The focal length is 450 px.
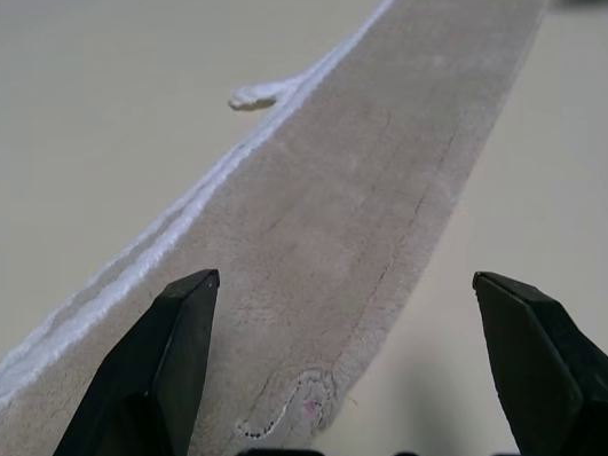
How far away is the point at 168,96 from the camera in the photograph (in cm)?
31.6

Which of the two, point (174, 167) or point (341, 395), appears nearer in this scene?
point (341, 395)

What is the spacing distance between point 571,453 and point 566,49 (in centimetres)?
34.2

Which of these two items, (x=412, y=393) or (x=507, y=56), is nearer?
(x=412, y=393)

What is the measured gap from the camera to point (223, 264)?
0.717ft

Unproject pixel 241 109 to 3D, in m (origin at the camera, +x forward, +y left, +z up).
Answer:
(0.301, 0.042, 0.078)

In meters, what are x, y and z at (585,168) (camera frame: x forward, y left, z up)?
(0.252, -0.157, 0.033)

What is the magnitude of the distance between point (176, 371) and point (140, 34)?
0.36 metres

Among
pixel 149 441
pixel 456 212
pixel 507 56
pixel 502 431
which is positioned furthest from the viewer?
pixel 507 56

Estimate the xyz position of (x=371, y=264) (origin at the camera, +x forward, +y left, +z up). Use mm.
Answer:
(213, -32, -17)

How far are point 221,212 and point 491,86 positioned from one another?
0.656ft

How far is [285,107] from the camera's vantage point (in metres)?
0.30

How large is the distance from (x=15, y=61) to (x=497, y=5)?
0.40 meters

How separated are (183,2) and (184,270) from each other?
0.999 ft

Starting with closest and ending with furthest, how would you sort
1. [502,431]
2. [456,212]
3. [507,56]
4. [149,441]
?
[149,441]
[502,431]
[456,212]
[507,56]

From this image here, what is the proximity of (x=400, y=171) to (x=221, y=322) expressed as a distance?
12.8 centimetres

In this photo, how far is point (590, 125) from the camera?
0.907 ft

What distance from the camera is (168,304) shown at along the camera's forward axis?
99 millimetres

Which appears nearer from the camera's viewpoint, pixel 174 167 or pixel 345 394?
pixel 345 394

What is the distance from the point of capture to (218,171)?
0.26 metres

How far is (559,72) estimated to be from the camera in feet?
1.03

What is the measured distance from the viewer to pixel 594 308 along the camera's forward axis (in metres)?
0.20

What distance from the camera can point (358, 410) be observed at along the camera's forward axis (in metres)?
0.17
